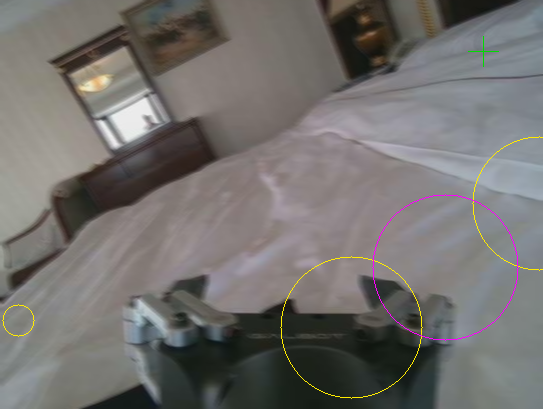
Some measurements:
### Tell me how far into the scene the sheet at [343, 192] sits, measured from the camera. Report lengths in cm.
around 57.7 centimeters

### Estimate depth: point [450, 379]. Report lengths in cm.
around 23.7 centimeters

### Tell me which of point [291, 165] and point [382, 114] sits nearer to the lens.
point [382, 114]

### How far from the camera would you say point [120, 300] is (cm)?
around 59.6 centimeters

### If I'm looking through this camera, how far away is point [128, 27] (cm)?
around 317.9 centimeters

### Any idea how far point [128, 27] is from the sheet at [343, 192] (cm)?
around 338.6 centimeters

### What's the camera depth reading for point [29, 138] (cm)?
around 328.6 centimeters

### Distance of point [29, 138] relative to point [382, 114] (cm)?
around 361.5 centimeters

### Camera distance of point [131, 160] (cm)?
around 303.6 centimeters

